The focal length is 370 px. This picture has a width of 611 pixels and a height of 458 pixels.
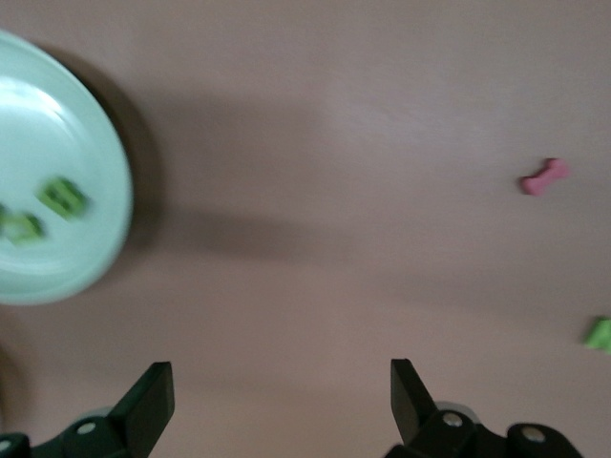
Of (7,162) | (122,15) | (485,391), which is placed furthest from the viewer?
(485,391)

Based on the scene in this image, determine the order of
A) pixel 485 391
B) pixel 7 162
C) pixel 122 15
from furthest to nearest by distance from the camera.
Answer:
pixel 485 391, pixel 7 162, pixel 122 15

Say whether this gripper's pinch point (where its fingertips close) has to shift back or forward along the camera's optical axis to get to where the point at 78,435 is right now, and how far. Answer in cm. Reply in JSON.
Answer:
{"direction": "back", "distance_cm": 6.5}

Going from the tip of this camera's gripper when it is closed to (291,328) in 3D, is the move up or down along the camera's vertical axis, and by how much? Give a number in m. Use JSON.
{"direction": "down", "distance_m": 0.029}

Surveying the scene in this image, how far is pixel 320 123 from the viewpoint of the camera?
0.284 m

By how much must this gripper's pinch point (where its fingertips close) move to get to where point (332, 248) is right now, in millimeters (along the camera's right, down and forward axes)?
(32, -45, 149)

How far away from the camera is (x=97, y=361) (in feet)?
1.117

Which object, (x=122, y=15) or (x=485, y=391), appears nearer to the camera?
(x=122, y=15)

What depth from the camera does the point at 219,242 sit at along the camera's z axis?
0.310 metres

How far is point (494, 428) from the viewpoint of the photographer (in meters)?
0.369

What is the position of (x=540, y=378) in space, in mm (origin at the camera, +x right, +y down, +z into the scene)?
(225, 143, 353)

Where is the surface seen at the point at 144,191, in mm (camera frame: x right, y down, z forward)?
(-131, -32, 297)

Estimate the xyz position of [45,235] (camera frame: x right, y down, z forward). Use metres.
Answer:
(-0.215, 0.004, 0.300)

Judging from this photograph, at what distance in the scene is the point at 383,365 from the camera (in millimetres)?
346

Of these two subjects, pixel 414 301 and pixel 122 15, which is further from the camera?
pixel 414 301

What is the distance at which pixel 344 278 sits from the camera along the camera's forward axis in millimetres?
321

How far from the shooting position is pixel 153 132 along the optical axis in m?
0.284

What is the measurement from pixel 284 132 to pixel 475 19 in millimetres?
162

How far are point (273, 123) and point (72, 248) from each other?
7.65 inches

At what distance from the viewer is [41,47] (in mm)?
266

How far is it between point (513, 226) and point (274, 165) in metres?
0.206

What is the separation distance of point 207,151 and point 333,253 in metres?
0.132

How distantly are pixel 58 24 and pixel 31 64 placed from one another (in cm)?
3.6

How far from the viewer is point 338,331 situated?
1.100 feet

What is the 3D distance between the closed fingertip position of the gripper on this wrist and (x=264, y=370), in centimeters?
19.7

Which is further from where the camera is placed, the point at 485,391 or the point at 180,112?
the point at 485,391

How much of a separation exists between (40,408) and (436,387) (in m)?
0.384
